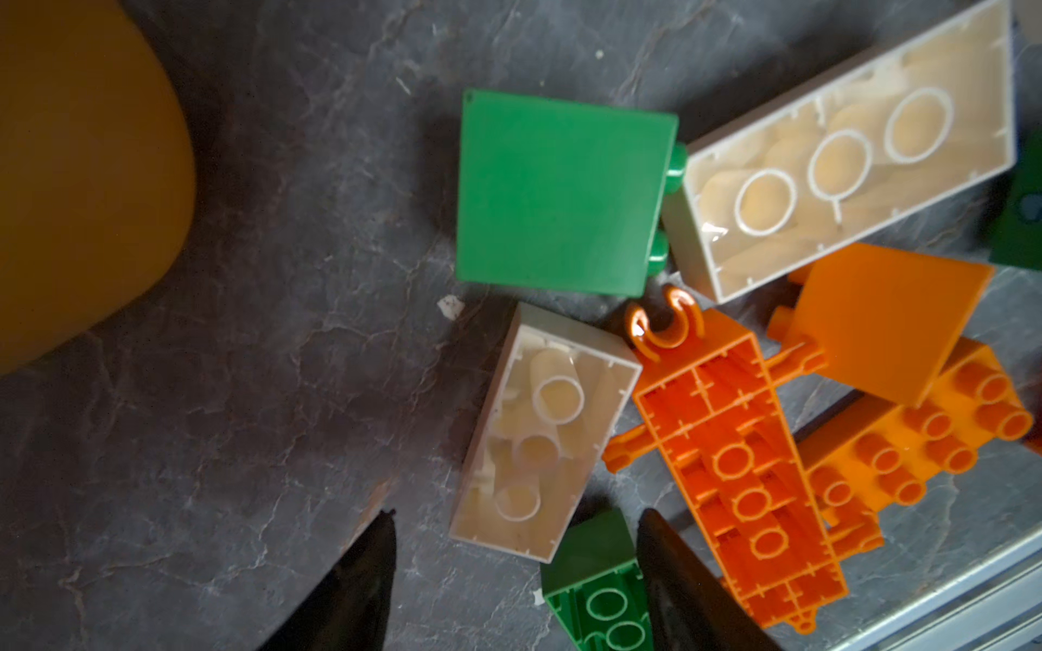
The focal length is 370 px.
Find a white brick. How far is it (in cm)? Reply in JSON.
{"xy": [545, 427], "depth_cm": 9.5}
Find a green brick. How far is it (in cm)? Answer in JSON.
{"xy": [598, 569], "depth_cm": 11.2}
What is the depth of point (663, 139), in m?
0.066
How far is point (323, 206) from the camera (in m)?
0.098
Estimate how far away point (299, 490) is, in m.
0.126
